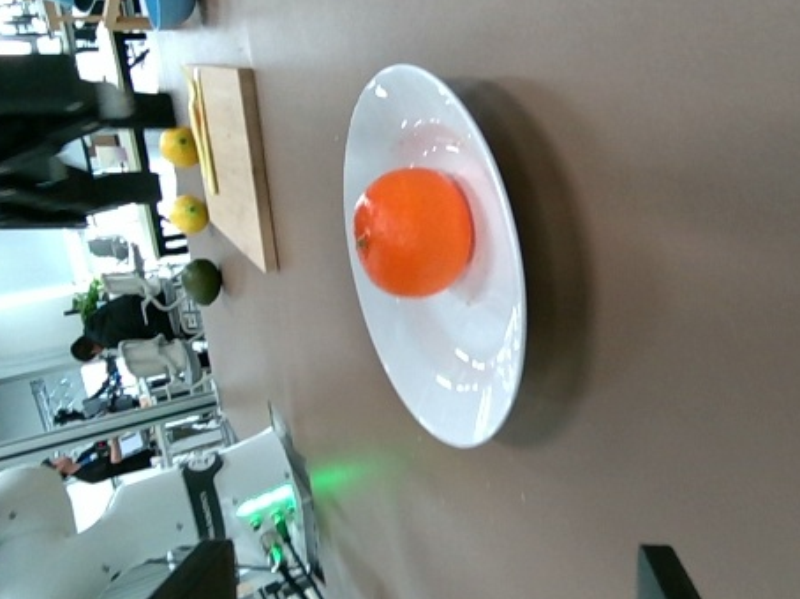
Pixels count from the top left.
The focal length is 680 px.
From the plate near column 464, row 363 to the orange near column 414, row 231 it is 0.099 meters.
The physical width of the orange comes out to 0.068 meters.
From the lens, the orange is about 0.369 meters away.
